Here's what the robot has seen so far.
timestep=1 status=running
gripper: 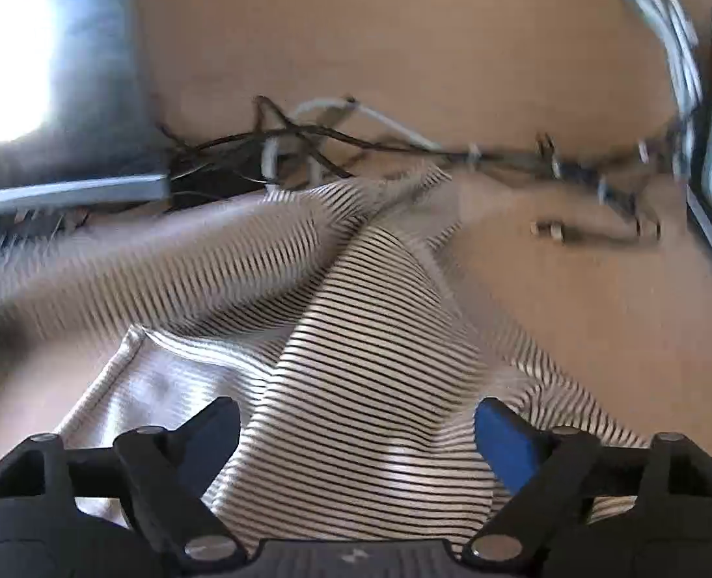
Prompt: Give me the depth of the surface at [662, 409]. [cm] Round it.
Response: 22 cm

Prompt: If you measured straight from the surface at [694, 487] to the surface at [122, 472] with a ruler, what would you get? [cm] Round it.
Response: 10 cm

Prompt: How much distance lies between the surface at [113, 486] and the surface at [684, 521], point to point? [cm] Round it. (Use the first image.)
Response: 9 cm

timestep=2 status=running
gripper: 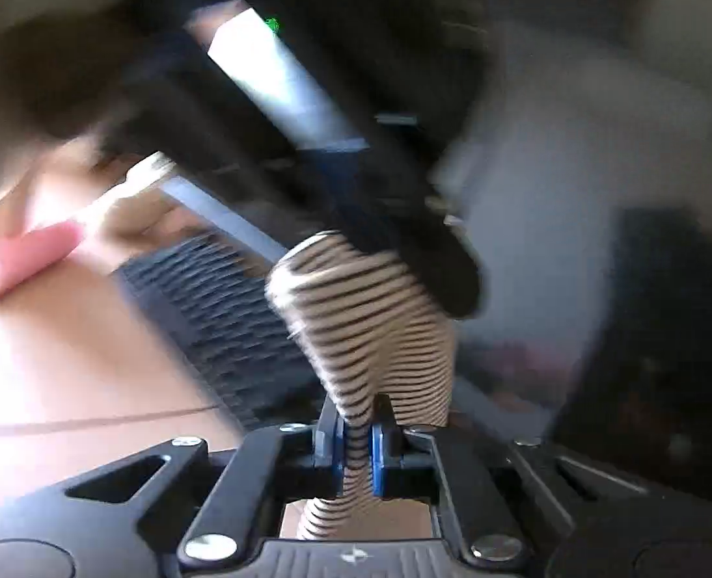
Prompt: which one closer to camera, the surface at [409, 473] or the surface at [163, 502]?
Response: the surface at [163, 502]

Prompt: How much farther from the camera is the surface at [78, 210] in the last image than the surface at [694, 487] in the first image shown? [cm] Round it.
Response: 60 cm

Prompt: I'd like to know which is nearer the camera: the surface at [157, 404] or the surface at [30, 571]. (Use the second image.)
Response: the surface at [30, 571]

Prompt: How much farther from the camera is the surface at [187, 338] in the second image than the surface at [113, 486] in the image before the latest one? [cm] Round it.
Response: 33 cm

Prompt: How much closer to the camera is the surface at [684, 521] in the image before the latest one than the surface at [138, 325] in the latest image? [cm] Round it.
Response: 40 cm

